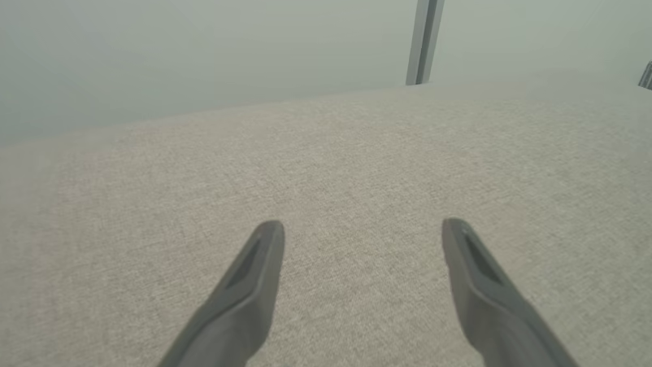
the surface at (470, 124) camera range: 32.0 centimeters.
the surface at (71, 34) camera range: 54.6 centimeters.
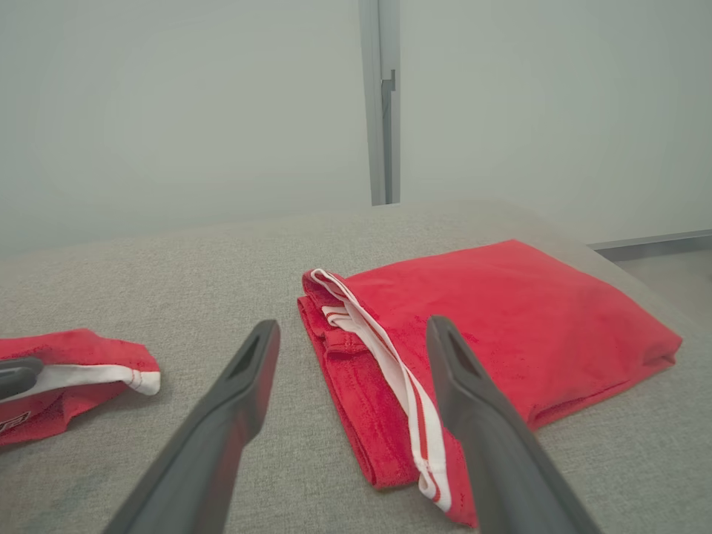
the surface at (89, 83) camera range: 65.1 centimeters.
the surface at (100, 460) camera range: 18.8 centimeters.
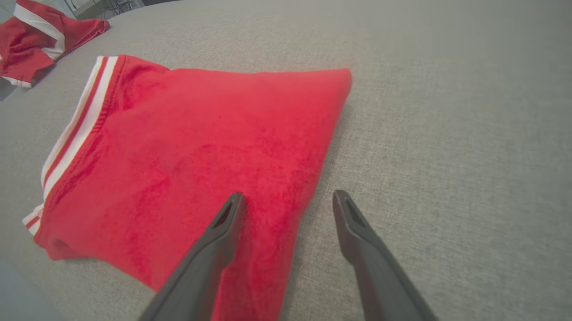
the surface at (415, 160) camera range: 13.0 centimeters.
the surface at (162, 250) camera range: 12.1 centimeters.
